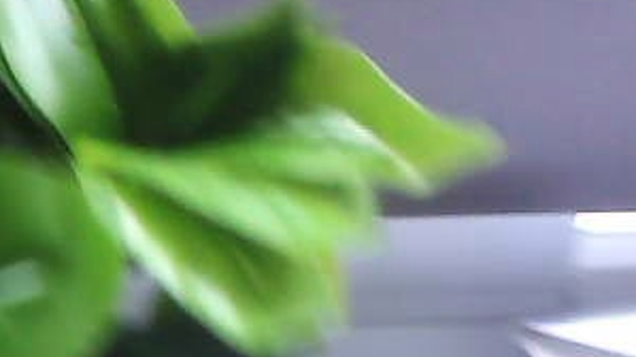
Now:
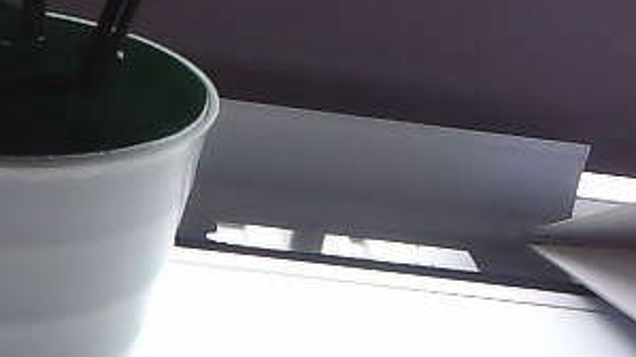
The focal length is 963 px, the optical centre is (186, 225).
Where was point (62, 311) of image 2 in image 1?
out of view
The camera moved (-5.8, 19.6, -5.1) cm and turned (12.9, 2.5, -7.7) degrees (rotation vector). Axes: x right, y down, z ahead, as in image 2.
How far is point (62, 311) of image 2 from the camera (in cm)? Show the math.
Same point in image 1: out of view, so can't triangulate
Depth by eye ≈ 30.4 cm
